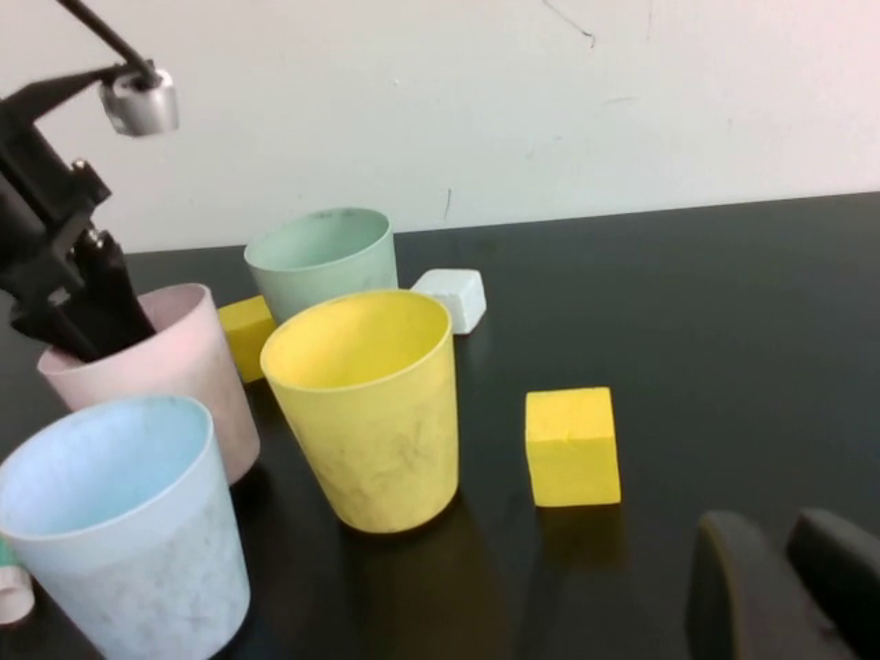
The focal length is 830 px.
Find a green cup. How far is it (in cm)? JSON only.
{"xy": [300, 275], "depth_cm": 40.7}
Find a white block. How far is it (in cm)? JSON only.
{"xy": [457, 288], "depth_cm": 49.4}
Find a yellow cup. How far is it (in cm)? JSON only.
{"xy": [359, 370], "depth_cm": 37.5}
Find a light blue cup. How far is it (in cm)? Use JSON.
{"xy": [139, 516], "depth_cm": 26.5}
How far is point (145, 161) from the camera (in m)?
0.671
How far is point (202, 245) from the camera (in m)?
0.703
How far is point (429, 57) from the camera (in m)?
0.581
